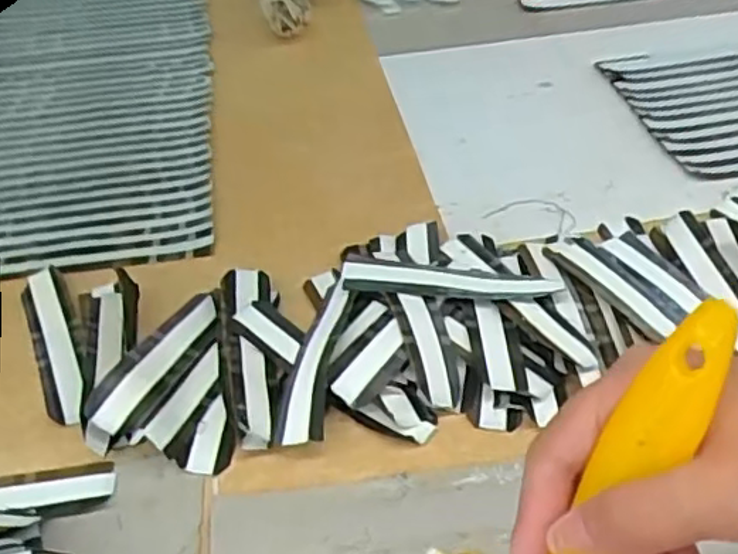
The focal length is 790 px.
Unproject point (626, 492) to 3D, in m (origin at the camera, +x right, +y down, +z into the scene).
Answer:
(0.075, 0.062, 0.230)

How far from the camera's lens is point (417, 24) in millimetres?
833

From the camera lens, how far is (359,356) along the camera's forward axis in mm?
459

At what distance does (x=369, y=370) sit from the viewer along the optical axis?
45.7cm

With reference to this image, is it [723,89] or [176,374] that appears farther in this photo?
[723,89]

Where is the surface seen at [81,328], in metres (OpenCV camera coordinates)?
(-0.186, 0.033, 0.514)

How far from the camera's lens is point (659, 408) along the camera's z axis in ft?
0.76

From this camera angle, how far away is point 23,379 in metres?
0.48

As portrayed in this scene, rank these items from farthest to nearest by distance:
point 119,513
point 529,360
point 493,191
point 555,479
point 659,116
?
point 659,116 → point 493,191 → point 529,360 → point 119,513 → point 555,479

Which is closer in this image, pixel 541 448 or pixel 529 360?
pixel 541 448

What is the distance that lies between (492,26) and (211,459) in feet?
1.77

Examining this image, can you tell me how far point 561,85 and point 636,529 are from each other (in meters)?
0.55

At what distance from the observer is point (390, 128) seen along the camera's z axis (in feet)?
2.22

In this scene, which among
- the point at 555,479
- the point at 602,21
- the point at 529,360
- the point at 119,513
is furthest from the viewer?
the point at 602,21

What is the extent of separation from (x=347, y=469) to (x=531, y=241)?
0.22 meters

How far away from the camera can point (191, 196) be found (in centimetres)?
61.7

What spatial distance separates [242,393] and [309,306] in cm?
9.8

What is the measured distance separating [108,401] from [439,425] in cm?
18.4

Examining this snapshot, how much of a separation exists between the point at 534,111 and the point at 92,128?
38.6 centimetres

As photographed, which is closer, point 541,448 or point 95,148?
point 541,448

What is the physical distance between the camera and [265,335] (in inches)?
19.22

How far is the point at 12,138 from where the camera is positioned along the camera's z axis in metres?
0.69

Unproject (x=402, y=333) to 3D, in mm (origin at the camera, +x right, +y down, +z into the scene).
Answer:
(20, 34, 477)
